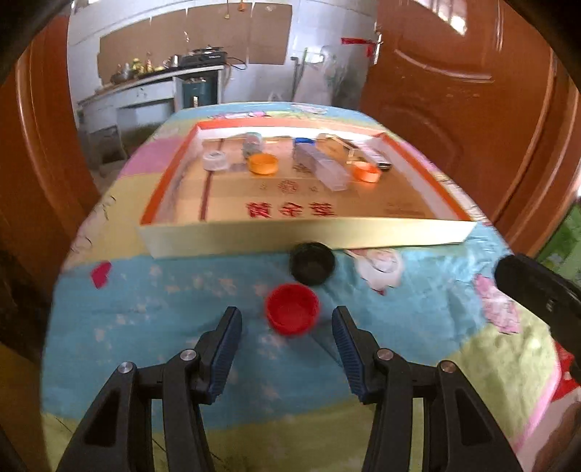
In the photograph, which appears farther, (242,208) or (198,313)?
(242,208)

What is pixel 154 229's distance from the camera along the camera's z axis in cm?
12.2

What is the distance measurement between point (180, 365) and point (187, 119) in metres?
0.489

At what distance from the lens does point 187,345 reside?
109 mm

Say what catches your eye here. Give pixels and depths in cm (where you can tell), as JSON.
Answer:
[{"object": "clear cap", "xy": [214, 161]}, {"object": "shallow cardboard box", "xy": [309, 236], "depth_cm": 15.1}, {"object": "red bottle cap", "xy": [292, 313], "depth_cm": 12.6}, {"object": "black cap", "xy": [312, 262], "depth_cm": 14.5}]

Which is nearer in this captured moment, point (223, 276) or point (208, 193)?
point (223, 276)

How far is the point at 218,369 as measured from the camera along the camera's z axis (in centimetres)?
7.3

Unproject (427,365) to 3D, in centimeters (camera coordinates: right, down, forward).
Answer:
(9.1, 7.2, 11.1)

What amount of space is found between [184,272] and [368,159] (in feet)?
0.857

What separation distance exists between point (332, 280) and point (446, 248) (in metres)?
0.133

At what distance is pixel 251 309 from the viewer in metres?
0.130

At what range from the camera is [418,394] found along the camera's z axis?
0.201 ft

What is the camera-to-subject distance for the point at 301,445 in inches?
3.21

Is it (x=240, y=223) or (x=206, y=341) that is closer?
(x=206, y=341)

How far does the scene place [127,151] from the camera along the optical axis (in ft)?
4.331

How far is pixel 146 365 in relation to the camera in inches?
3.76

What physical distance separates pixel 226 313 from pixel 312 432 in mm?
78

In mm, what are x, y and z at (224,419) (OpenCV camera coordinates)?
(-32, 84, 86)
